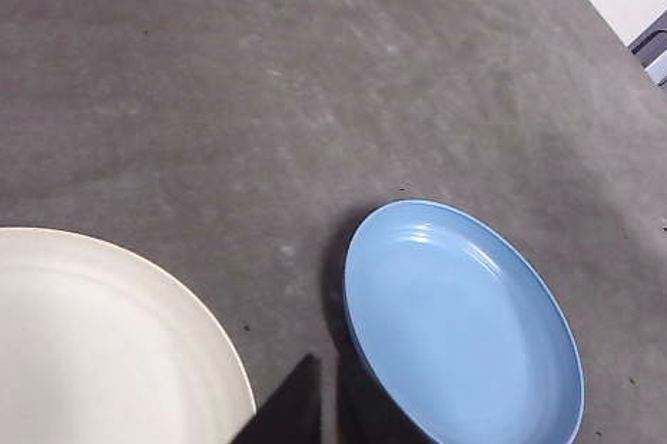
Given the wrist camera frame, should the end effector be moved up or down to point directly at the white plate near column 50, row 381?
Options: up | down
down

